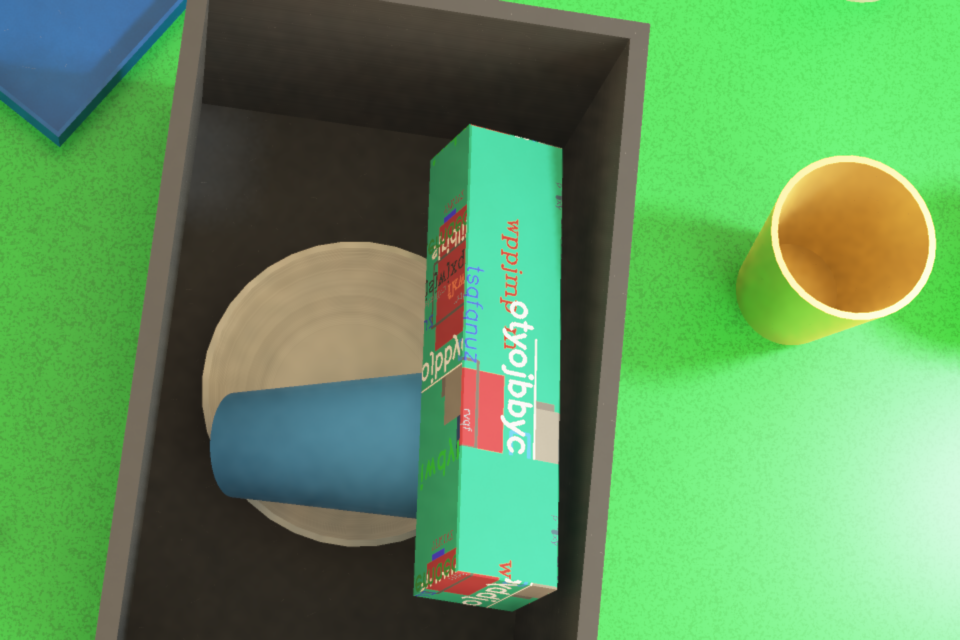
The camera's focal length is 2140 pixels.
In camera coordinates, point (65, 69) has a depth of 41.9 inches.
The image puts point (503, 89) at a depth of 39.7 inches.
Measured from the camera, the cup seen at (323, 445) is 37.0 inches away.
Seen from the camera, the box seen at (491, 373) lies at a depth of 35.0 inches.
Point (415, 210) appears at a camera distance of 42.3 inches.
